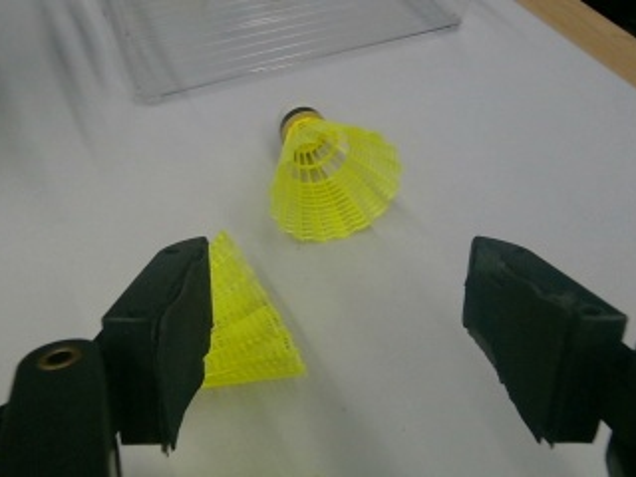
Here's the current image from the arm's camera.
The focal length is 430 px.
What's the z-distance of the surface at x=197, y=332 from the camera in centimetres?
8.4 cm
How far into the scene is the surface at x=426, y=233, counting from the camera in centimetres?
23.7 cm
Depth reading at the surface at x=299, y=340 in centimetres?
19.9 cm
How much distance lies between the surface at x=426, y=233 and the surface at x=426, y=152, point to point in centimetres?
6.0 cm
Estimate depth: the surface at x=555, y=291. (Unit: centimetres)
7.5 cm
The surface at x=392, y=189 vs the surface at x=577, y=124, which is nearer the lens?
the surface at x=392, y=189
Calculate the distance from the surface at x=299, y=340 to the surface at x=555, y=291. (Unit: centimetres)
13.8 cm
